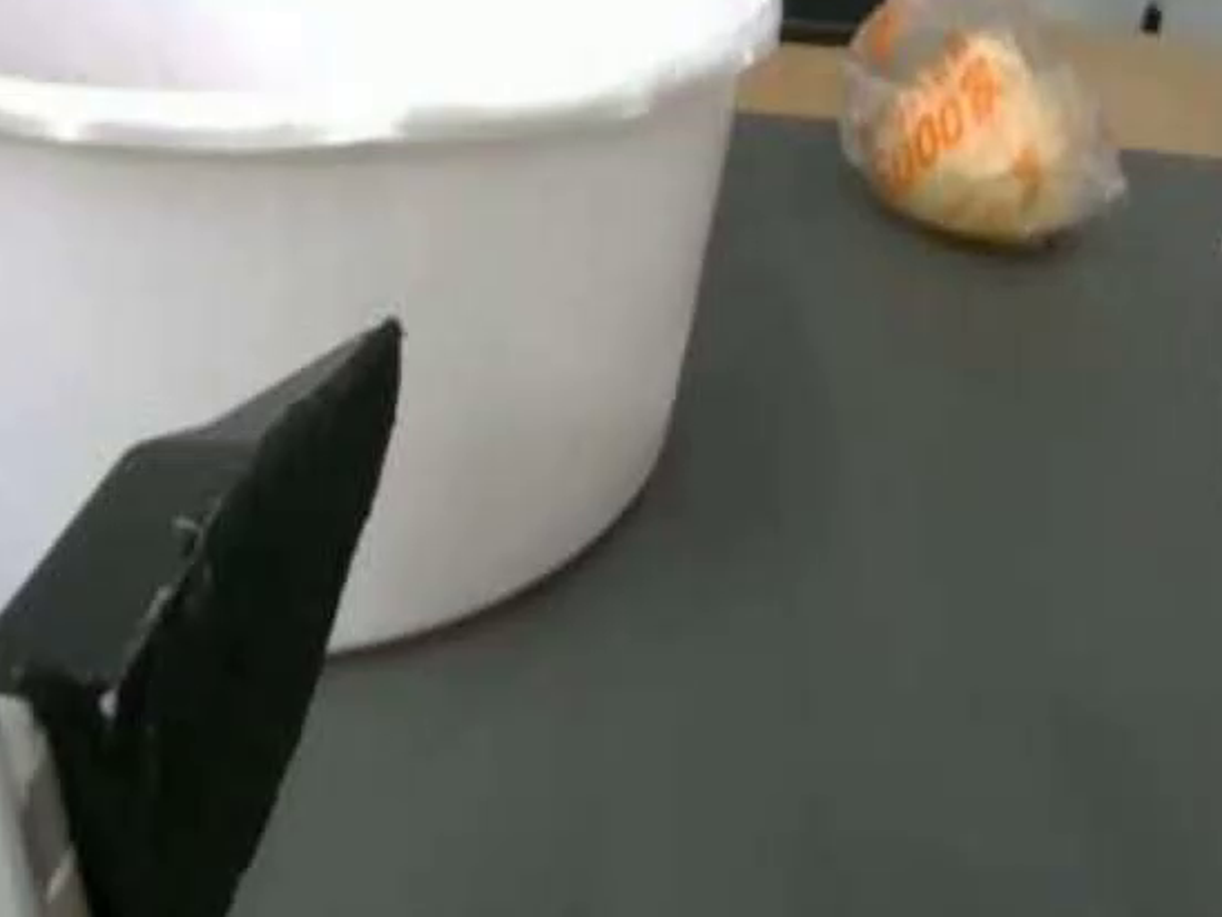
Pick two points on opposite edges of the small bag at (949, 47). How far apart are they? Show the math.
Actual size ≈ 7.6 cm
Endpoints: (849, 101), (1032, 4)
Size in the image = √((1032 − 849)² + (101 − 4)²) = 207 px
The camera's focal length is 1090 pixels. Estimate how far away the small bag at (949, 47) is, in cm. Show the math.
Depth = focal length × actual size ÷ size in the image = 1090 × 7.6 ÷ 207 = 40.0 cm
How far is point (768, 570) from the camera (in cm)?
25.4
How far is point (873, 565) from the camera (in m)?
0.259
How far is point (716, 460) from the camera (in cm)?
28.5
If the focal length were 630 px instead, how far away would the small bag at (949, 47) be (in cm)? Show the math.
Depth = focal length × actual size ÷ size in the image = 630 × 7.6 ÷ 207 = 23.1 cm
